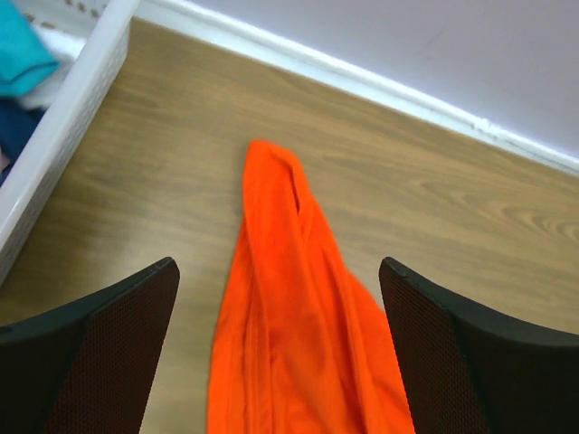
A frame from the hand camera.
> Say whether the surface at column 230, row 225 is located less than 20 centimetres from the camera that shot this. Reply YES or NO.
NO
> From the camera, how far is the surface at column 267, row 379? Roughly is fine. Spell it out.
twenty-eight centimetres
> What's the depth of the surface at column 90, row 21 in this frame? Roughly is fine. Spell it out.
twenty-seven centimetres
